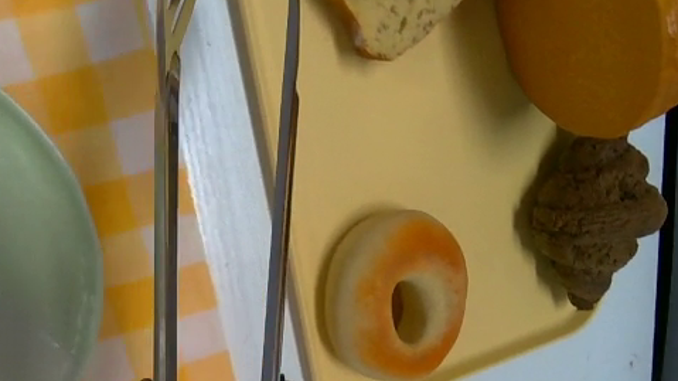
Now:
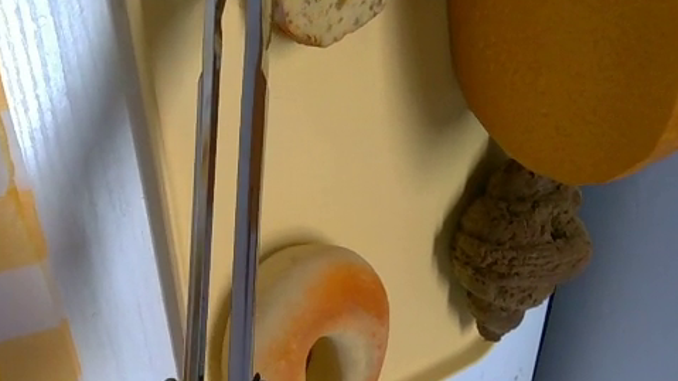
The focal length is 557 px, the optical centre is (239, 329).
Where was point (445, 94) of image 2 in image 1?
[505, 90]
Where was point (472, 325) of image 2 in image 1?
[564, 297]
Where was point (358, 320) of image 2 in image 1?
[434, 265]
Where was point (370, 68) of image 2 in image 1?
[434, 74]
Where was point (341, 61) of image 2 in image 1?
[409, 71]
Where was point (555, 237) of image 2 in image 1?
[623, 198]
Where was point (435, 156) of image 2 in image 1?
[503, 142]
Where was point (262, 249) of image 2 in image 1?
[354, 218]
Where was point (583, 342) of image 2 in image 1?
out of view
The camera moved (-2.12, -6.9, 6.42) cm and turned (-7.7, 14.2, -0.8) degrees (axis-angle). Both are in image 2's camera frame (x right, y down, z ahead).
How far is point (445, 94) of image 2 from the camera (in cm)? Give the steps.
In image 1: (505, 90)
Lens distortion: small
Corrected for the turn = (505, 90) rotated by (7.7, -14.2, 0.8) degrees = (366, 23)
Disparity in x = 366 - 445 = -79 px
Pixels from centre = 366 - 239 = 127 px
Depth = (focal length * move right - pixels from centre * move ahead) / disparity = (557 * (-2.12) - 127 * 6.42) / (-79) = (-1180.84 - 815.34) / (-79) = -1996.18 / (-79) = 25.3 cm
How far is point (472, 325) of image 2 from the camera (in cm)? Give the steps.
In image 1: (564, 297)
Lens distortion: small
Corrected for the turn = (564, 297) rotated by (7.7, -14.2, 0.8) degrees = (403, 231)
Disparity in y = 231 - 325 = -94 px
Pixels from centre = 231 - 329 = -98 px
Depth = (focal length * move down - pixels from centre * move ahead) / disparity = (557 * (-6.9) - (-98) * 6.42) / (-94) = (-3843.3 - (-629.16)) / (-94) = -3214.14 / (-94) = 34.2 cm
